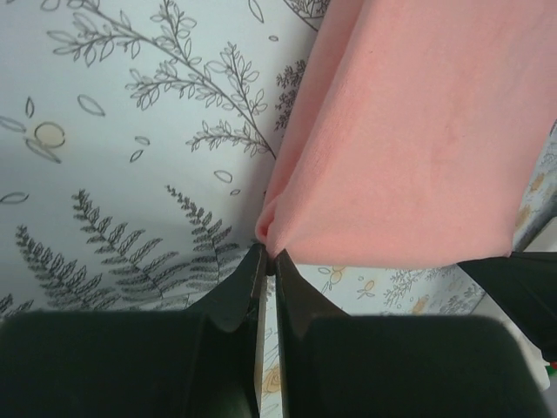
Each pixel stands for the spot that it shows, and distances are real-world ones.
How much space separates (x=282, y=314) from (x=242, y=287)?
2.2 centimetres

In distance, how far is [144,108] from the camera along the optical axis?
4.25 inches

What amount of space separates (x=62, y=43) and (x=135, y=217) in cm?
5.7

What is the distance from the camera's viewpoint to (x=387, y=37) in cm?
12.6

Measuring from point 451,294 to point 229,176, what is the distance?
27.7 centimetres

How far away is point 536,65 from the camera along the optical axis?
0.198m

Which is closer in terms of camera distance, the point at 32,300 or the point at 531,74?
the point at 32,300

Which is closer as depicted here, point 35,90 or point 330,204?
point 35,90

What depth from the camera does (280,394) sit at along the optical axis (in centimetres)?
6.5

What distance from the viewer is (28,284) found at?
0.361ft

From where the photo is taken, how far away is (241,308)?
3.13 inches

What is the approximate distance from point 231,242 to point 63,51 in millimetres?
90

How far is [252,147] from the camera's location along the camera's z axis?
0.136 m

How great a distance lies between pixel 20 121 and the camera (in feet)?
0.302

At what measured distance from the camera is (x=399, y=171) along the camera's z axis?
16.7 centimetres

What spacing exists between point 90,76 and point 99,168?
28 mm

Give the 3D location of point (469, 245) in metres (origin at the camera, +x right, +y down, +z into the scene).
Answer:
(0.135, 0.022, 0.231)

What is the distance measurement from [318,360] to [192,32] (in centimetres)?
10.7

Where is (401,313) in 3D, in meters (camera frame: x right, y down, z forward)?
(0.110, 0.085, 0.287)

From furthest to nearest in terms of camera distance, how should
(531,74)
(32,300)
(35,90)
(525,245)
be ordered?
(525,245)
(531,74)
(32,300)
(35,90)

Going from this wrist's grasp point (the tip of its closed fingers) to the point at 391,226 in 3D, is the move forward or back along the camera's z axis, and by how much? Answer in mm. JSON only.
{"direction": "forward", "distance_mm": 31}

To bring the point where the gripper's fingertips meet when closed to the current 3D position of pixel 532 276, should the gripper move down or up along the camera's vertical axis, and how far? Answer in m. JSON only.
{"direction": "down", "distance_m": 0.028}

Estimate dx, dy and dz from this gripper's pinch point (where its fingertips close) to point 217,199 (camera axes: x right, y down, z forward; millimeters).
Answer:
(-20, -23, -13)

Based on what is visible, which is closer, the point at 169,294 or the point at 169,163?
the point at 169,163

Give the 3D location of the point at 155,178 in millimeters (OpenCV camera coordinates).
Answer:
(-41, -12, 119)

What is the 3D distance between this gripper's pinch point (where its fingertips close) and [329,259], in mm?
36

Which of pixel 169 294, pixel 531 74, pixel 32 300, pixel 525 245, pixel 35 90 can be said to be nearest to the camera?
pixel 35 90
